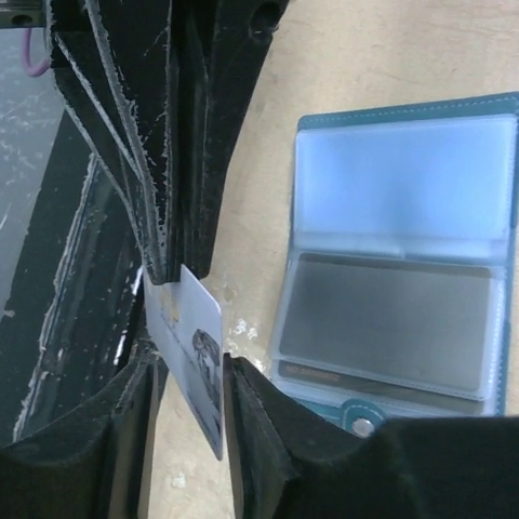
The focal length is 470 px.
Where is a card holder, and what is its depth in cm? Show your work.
Location: (389, 337)
Edges: (289, 249), (513, 265)
Size in pixels = sqrt((513 - 289)^2 + (265 - 249)^2) = 225 px
True size ≈ 10.0 cm
Depth = focal length * true size / size in pixels = 470 * 10.0 / 225 = 20.9 cm
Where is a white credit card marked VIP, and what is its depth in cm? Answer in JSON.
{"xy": [183, 308], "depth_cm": 15.1}
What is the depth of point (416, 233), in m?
0.217
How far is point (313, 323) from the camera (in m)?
0.226
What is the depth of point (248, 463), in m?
0.088
